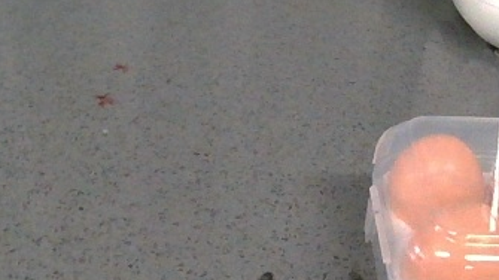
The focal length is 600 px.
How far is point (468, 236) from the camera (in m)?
0.20
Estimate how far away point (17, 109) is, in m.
0.38
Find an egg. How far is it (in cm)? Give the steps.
Location: (437, 175)
Opposite edges: (388, 197), (475, 157)
Apparent size = √((475 − 388)² + (197 − 157)²) = 96 px
Actual size ≈ 4.2 cm
Distance = focal length × actual size ÷ apparent size = 600 × 4.2 ÷ 96 = 26.2 cm
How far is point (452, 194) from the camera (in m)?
0.23
